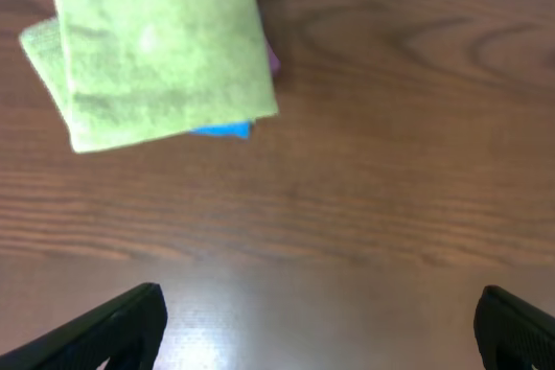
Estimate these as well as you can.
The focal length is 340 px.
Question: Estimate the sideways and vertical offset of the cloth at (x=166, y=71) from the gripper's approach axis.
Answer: left: 11.5 cm, up: 3.4 cm

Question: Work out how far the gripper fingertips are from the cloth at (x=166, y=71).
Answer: approx. 23.4 cm

